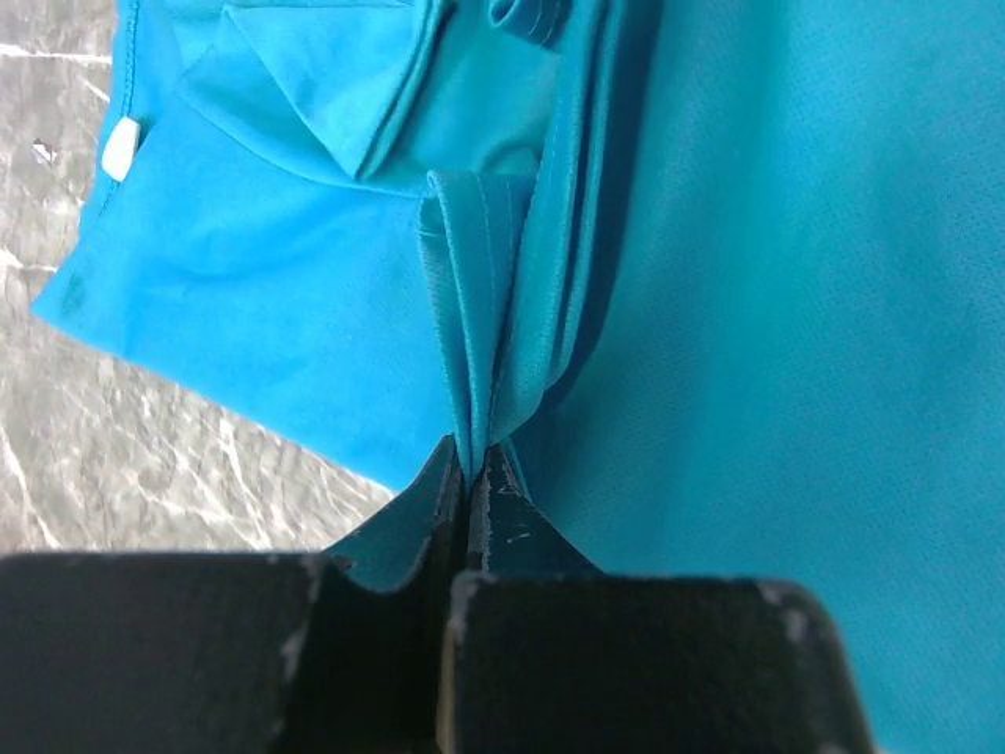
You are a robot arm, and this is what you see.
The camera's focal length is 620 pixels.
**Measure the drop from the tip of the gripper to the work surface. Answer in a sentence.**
I'd estimate 65 mm.

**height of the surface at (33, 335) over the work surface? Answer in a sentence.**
Its height is 0 mm.

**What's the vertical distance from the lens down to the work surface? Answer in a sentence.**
It's 201 mm up.

